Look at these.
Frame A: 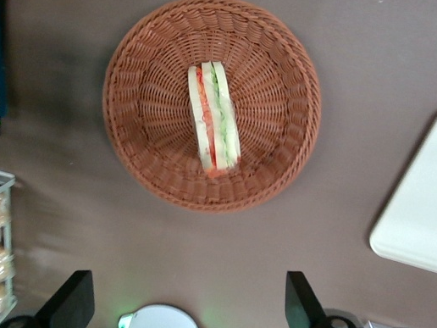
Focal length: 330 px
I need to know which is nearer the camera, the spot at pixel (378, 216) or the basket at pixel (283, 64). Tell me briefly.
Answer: It looks like the basket at pixel (283, 64) is nearer.
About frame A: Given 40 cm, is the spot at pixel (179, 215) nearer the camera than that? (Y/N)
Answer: N
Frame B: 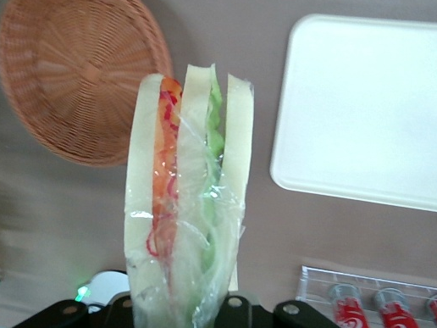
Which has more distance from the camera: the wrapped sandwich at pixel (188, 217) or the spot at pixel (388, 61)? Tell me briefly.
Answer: The spot at pixel (388, 61) is more distant.
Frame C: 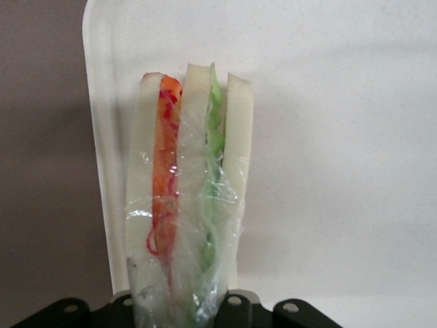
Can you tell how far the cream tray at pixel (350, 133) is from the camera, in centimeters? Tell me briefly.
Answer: Somewhere near 18.2 cm.
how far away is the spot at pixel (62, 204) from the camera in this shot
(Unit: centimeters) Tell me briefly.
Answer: 21.0 cm or so.
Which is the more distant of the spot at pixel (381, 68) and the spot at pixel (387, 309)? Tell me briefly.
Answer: The spot at pixel (387, 309).
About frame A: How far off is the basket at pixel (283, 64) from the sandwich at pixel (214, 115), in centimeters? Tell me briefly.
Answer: Straight line: 11.7 cm.
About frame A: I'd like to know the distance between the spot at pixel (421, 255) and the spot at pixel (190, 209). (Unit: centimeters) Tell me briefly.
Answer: Best guess: 39.8 cm.
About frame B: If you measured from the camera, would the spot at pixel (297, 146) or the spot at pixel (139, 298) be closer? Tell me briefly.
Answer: The spot at pixel (139, 298).
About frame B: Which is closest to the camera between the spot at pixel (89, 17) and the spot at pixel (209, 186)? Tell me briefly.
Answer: The spot at pixel (209, 186), I think.
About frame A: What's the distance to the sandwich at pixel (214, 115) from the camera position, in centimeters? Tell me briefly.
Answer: Its depth is about 40.7 cm.
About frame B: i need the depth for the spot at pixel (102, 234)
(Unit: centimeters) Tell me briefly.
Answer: I'd estimate 67.3 cm.
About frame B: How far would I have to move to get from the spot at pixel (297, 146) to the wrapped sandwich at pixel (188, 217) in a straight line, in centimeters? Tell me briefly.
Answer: It's about 43.2 cm.
